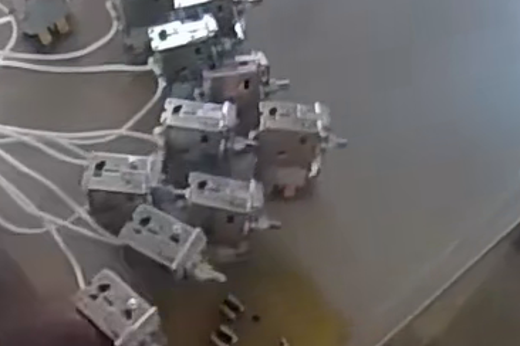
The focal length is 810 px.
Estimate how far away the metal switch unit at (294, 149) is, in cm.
46.4
